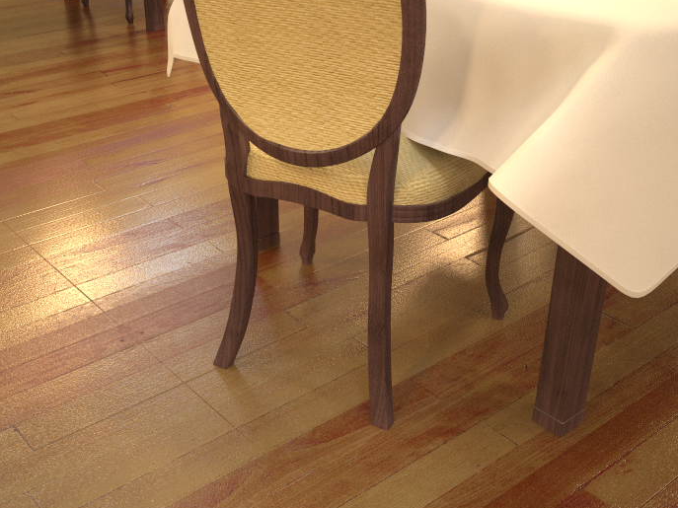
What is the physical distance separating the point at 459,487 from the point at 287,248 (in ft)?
2.99

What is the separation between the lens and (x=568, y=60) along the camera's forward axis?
1.28 meters

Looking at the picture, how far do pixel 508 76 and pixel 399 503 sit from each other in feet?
2.33

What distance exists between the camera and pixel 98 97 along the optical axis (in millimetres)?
3278

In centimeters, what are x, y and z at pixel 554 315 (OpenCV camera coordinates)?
(37, 10, 152)

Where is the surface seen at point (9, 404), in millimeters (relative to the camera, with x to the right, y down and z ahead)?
(-632, 290, 1655)

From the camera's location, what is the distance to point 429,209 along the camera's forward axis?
4.90 ft

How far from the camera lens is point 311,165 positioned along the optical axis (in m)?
1.46

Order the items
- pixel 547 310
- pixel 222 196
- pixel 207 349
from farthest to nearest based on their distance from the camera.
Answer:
pixel 222 196
pixel 547 310
pixel 207 349

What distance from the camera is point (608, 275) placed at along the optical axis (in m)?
1.25

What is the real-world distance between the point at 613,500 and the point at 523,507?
151 millimetres

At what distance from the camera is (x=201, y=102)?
3.23m

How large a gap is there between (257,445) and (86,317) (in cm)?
59

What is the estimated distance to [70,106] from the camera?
10.5ft

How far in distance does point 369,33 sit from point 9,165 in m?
1.76

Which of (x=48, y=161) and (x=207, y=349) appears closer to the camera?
(x=207, y=349)

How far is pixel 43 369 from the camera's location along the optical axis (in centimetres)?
176

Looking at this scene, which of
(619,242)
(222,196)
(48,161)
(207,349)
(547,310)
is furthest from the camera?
(48,161)

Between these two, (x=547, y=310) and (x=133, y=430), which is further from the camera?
(x=547, y=310)

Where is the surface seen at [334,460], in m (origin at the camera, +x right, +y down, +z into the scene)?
(-0.01, 0.36, 1.54)

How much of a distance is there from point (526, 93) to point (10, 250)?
4.69ft

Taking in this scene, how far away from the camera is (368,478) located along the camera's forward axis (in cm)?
150

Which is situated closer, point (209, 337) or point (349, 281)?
point (209, 337)
